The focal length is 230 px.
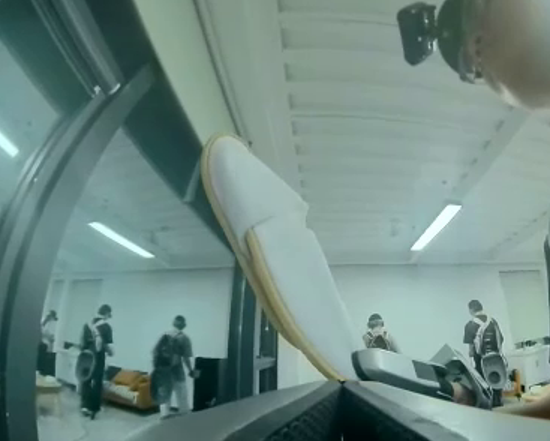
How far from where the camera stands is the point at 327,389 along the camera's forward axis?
3.11 inches

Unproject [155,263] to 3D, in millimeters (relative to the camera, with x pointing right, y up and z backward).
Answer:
(-2415, -760, -4436)

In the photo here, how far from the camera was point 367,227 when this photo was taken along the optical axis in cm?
299.4

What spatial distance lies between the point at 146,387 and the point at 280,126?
4096mm

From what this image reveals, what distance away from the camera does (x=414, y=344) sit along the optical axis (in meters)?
2.658

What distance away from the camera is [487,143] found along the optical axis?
58.85 inches

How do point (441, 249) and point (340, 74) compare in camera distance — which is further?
point (441, 249)

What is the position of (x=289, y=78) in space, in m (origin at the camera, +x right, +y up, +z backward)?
(0.065, 1.001, -1.548)

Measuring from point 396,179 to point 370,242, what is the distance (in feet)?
4.684

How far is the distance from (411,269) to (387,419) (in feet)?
13.510

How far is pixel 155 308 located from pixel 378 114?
181.53 inches

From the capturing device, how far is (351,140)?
6.252 feet

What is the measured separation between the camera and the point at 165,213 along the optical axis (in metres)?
3.136

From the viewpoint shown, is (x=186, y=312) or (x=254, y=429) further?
(x=186, y=312)

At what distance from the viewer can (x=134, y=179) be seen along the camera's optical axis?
253.7 centimetres

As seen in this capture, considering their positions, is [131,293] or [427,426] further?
[131,293]

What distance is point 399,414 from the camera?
0.051 metres
